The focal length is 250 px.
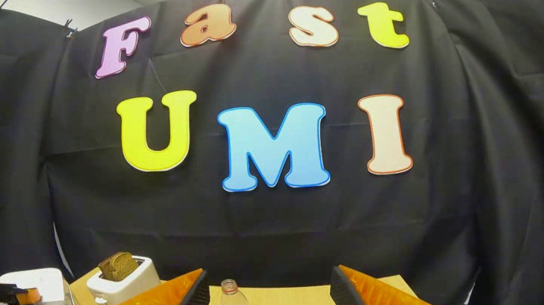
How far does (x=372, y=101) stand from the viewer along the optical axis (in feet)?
2.626

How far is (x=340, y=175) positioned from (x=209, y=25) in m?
0.841

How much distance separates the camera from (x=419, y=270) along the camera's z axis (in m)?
0.680

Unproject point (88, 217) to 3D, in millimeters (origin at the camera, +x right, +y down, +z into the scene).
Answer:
(-752, 283, 754)

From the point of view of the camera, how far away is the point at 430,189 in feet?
2.387

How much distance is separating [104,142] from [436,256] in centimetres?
137.6

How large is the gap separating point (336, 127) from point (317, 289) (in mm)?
594

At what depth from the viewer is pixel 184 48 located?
85.4cm

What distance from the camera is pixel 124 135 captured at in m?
0.811

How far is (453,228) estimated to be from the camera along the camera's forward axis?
0.681 meters

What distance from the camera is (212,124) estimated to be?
32.43 inches

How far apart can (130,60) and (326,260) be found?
1184mm

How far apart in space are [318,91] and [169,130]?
54.7 centimetres

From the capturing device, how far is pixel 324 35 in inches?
33.48

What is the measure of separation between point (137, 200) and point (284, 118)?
2.083 feet

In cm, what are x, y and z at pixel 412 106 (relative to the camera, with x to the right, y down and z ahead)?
(51.8, -20.1, 78.3)

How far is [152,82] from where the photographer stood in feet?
2.763

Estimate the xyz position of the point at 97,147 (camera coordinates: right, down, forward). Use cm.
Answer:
(-70.1, -3.7, 80.0)
